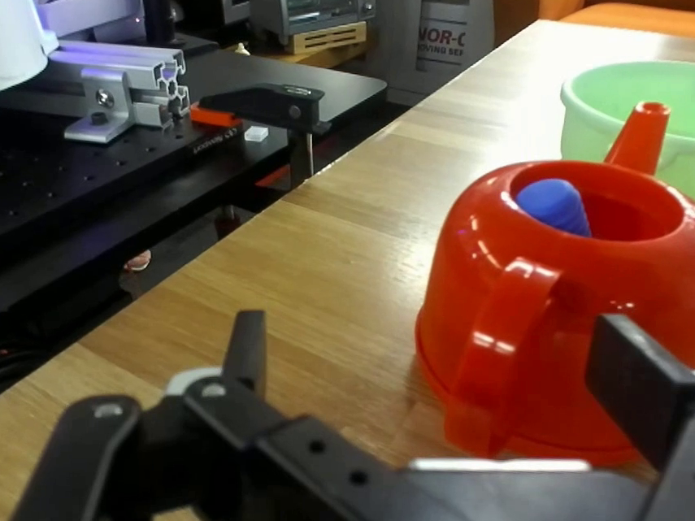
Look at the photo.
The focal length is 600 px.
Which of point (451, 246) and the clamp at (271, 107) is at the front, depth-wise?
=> point (451, 246)
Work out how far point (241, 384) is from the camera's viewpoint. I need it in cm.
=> 12.0 centimeters
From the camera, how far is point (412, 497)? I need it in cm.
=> 7.8 centimeters
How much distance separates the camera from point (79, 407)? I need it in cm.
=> 10.4 centimeters
